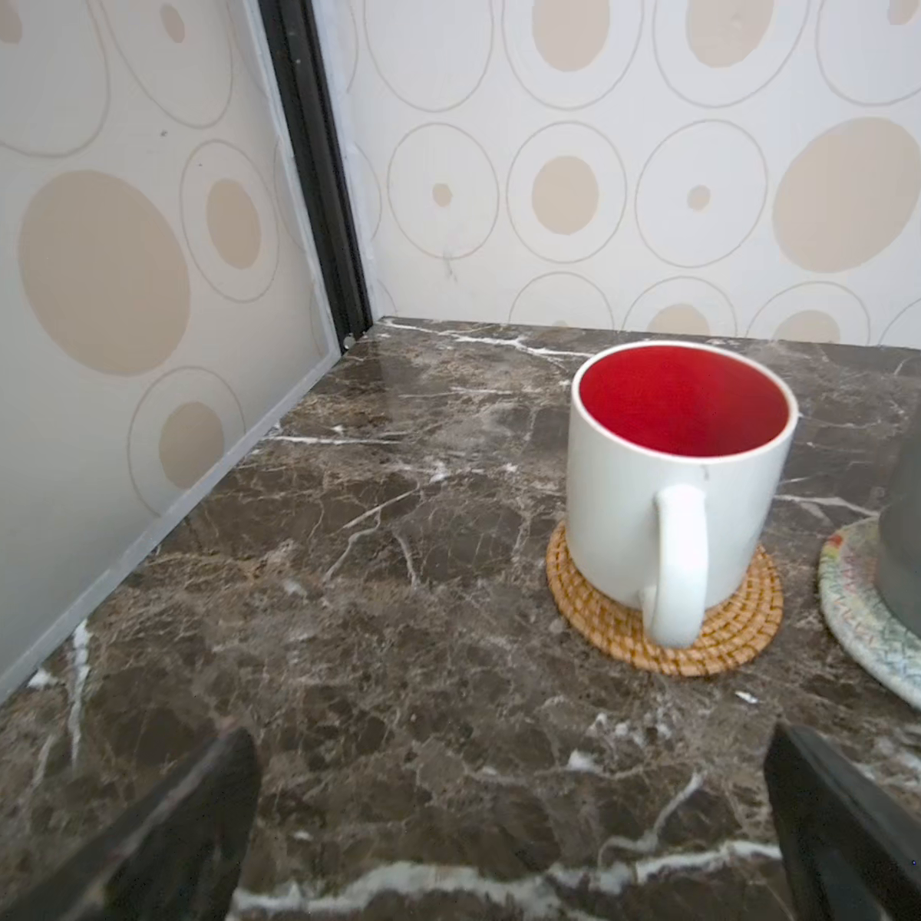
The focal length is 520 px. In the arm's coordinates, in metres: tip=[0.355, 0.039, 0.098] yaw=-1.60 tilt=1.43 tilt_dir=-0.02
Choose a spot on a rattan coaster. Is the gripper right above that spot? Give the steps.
Rattan coaster: pixel (744, 622)
Going straight down, the gripper lands: below the image
Gap right in the image ≈ 0.097 m
Gap up in the image ≈ 0.094 m
Image right, in the arm's axes = (cos(yaw), sin(yaw)) = (cos(-1.60), sin(-1.60)) = (-0.029, -1.000)
Image up, in the arm's axes = (-sin(yaw), cos(yaw)) = (1.000, -0.029)
Move = gap right * image right + gap up * image up = 0.097 * (-0.029, -1.000) + 0.094 * (1.000, -0.029) = (0.091, -0.100) m
Target = tip + move = (0.355, 0.039) + (0.091, -0.100) = (0.446, -0.061) m
Length of the move = sqrt(0.091^2 + (-0.100)^2) = 0.135 m
Lined up (within 0.02 m)? 0.135 >= 0.02, so no
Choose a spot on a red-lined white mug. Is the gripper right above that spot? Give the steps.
Red-lined white mug: pixel (682, 427)
Going straight down, the gripper lands: below the image
Gap right in the image ≈ 0.081 m
Gap up in the image ≈ 0.161 m
Image right, in the arm's axes = (cos(yaw), sin(yaw)) = (cos(-1.60), sin(-1.60)) = (-0.029, -1.000)
Image up, in the arm's axes = (-sin(yaw), cos(yaw)) = (1.000, -0.029)
Move = gap right * image right + gap up * image up = 0.081 * (-0.029, -1.000) + 0.161 * (1.000, -0.029) = (0.159, -0.086) m
Target = tip + move = (0.355, 0.039) + (0.159, -0.086) = (0.514, -0.047) m
Length of the move = sqrt(0.159^2 + (-0.086)^2) = 0.181 m
Lined up (within 0.02 m)? 0.181 >= 0.02, so no
